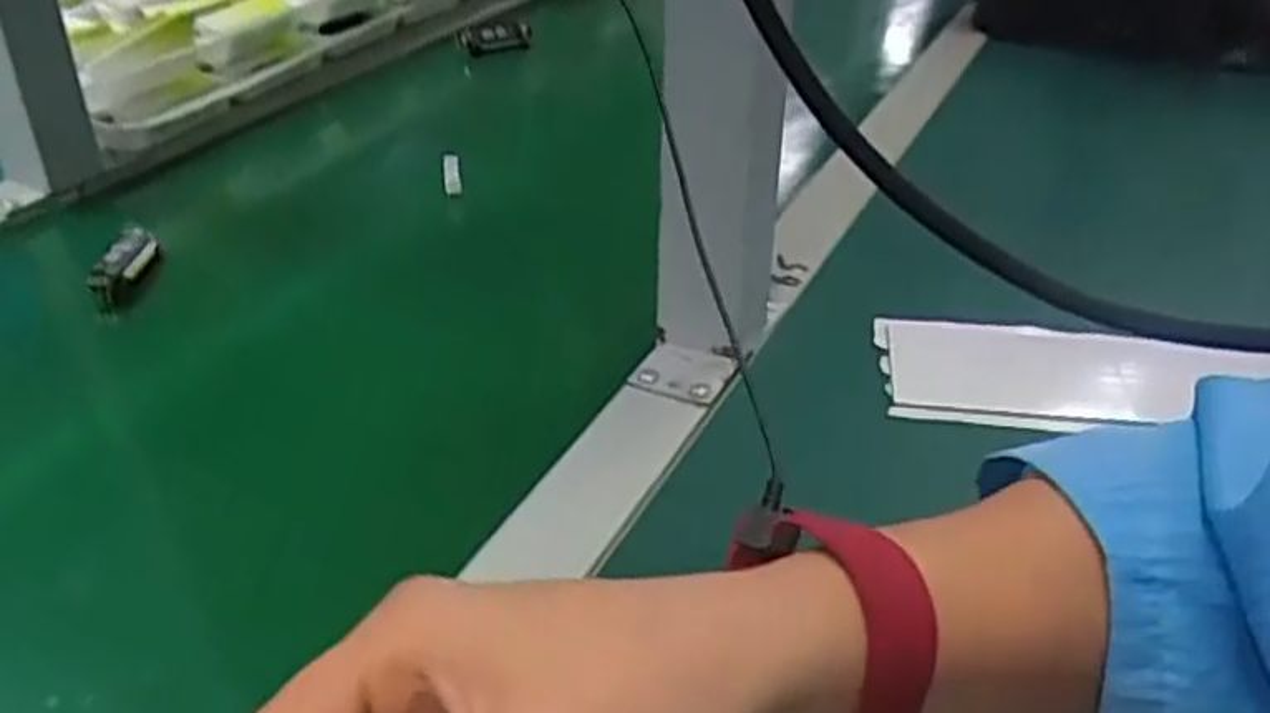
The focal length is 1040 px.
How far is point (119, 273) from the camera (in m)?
0.544
